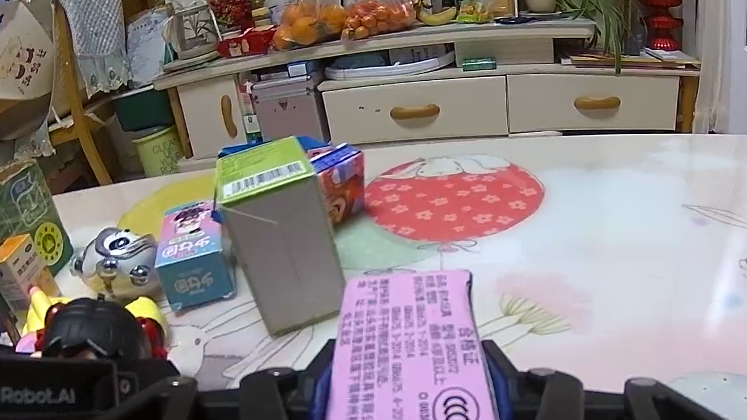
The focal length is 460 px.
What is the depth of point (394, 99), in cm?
120.3
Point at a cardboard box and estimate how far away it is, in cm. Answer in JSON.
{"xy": [270, 199], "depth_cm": 19.5}
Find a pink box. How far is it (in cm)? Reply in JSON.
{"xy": [411, 408], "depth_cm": 9.3}
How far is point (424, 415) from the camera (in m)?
0.09
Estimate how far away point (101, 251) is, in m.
0.24
